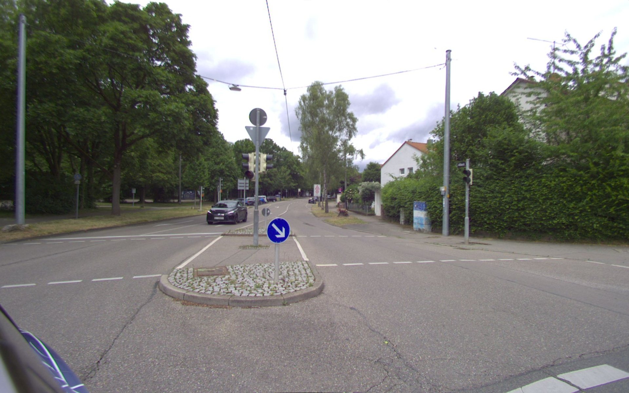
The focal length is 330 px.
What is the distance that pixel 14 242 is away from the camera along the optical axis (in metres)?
12.4

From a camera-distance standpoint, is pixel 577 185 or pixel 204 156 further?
pixel 204 156

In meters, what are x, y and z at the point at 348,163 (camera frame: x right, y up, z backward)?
(4.01, 3.21, -33.87)

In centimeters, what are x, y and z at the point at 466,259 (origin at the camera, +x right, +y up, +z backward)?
(461, -182, -958)

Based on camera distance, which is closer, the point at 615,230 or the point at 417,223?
the point at 615,230

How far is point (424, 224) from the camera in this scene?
18.1 meters

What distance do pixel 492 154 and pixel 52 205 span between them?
97.1 feet

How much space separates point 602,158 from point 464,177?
16.2ft

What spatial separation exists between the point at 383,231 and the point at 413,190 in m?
2.96

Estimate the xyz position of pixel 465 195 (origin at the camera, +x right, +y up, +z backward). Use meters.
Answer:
(7.48, 0.01, -15.75)

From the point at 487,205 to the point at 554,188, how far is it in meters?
2.56

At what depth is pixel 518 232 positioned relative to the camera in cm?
1429

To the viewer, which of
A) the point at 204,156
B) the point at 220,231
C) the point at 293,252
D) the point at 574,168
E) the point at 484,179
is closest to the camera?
the point at 293,252

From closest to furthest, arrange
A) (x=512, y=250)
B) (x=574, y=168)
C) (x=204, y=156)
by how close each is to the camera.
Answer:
(x=512, y=250) → (x=574, y=168) → (x=204, y=156)

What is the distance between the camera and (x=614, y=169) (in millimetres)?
12129

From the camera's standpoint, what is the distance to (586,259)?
9.95 m

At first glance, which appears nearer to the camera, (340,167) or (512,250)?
(512,250)

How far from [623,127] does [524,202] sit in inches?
156

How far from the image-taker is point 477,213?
1528 cm

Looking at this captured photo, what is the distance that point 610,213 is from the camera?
1217 centimetres

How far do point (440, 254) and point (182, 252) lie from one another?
8.30 meters

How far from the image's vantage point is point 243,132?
10.5m

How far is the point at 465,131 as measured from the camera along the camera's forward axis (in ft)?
54.4
